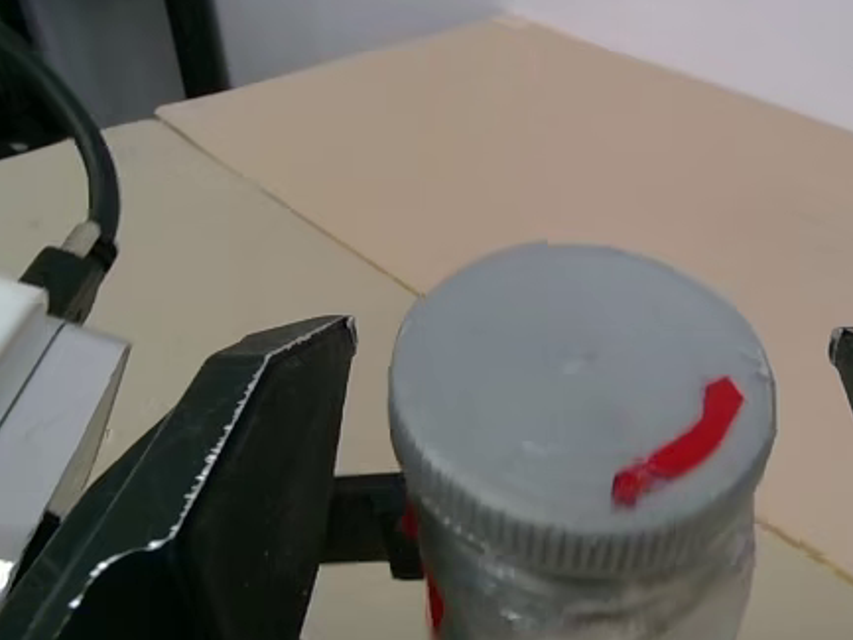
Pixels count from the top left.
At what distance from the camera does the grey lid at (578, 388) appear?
It's about 0.08m away.
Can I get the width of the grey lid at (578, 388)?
About 0.04m, judging by the image.
